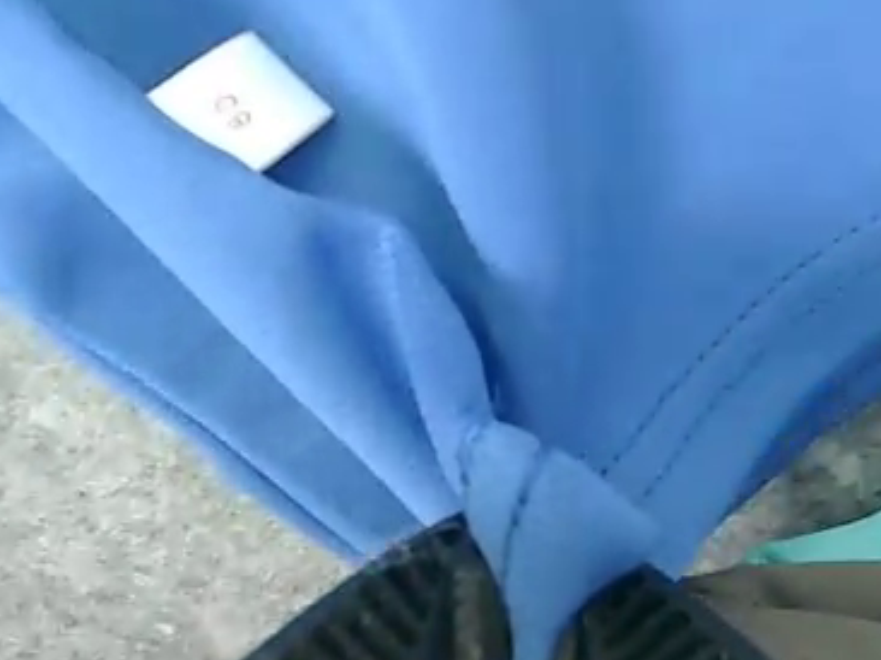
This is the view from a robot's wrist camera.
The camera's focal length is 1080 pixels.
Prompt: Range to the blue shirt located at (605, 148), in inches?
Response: 5.6 in

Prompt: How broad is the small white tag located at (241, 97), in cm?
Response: 1.6 cm

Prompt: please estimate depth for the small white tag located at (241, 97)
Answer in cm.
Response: 14.1 cm

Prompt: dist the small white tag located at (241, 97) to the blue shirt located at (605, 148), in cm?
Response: 4.8 cm

